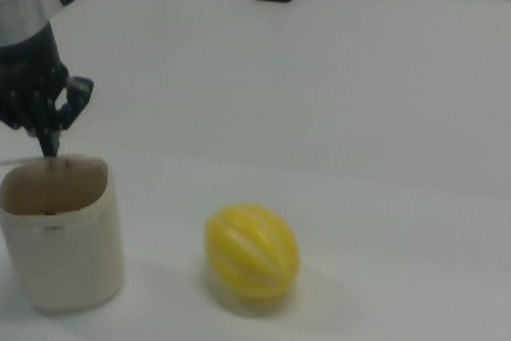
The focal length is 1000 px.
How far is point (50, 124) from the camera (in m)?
1.045
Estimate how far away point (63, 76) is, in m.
1.005
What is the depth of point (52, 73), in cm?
99.1
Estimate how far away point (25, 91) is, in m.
1.015
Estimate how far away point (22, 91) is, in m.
1.015
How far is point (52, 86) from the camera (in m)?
1.003
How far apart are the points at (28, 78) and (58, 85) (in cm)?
4.1
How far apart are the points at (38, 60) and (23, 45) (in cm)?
2.5
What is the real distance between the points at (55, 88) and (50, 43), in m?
0.052
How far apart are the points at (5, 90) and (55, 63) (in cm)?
6.7
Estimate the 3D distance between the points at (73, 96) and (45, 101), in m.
0.029
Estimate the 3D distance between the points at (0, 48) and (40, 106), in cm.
9.3
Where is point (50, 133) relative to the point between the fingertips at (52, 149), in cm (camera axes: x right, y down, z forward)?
0.1, -1.6, -3.0
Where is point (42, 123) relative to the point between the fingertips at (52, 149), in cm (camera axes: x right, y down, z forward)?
-0.6, -2.5, -4.7
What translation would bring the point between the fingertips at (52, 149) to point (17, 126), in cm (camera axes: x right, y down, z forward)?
-3.3, -2.3, -3.7
